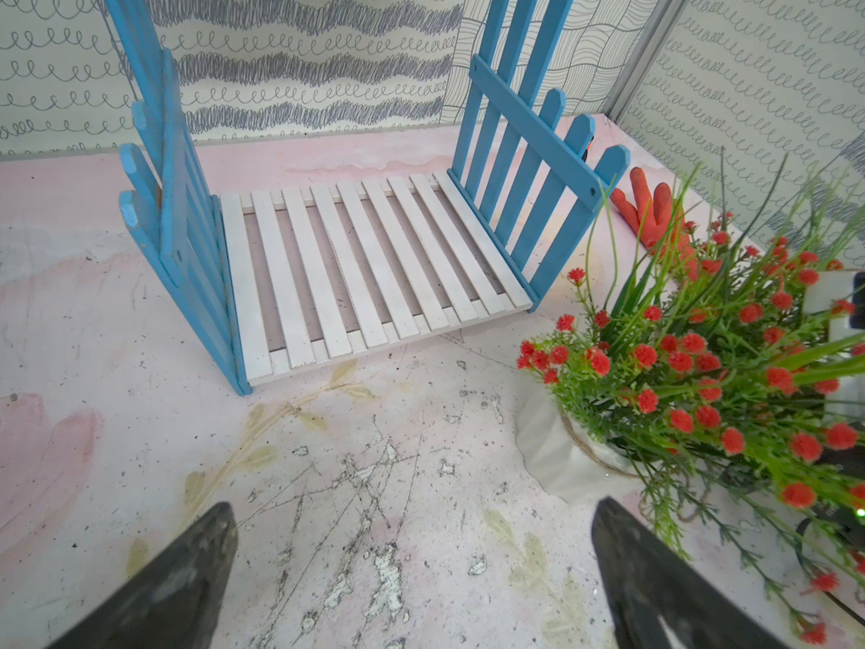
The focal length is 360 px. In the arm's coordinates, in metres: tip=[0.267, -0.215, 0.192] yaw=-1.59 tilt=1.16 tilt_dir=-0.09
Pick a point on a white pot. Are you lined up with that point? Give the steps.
White pot: pixel (581, 471)
Where the gripper would land if it went straight down: (372, 589)
Gap right in the image ≈ 0.134 m
Gap up in the image ≈ 0.058 m
Image right, in the arm's axes = (cos(yaw), sin(yaw)) = (cos(-1.59), sin(-1.59)) = (-0.019, -1.000)
Image up, in the arm's axes = (-sin(yaw), cos(yaw)) = (1.000, -0.019)
Move = gap right × image right + gap up × image up = 0.134 × (-0.019, -1.000) + 0.058 × (1.000, -0.019) = (0.055, -0.135) m
Goal = tip + move = (0.267, -0.215) + (0.055, -0.135) = (0.322, -0.350) m
Distance to move = √(0.055² + (-0.135)²) = 0.146 m
Lined up (within 0.02 m)? 0.146 ≥ 0.02, so no
